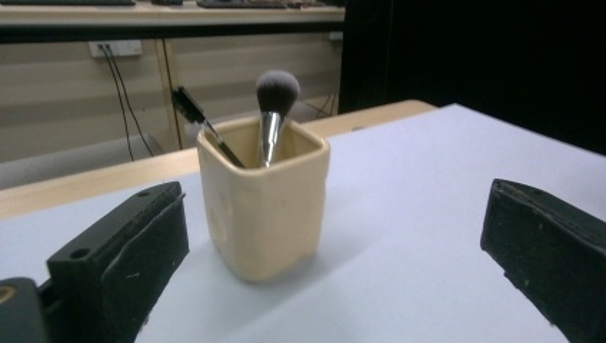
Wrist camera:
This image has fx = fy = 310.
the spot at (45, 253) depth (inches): 10.4
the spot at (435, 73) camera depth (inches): 49.9
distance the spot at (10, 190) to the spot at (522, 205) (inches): 19.5
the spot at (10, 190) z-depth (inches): 14.4
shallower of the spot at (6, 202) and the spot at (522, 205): spot at (522, 205)
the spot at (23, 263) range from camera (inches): 10.0
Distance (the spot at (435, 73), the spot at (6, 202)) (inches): 52.9
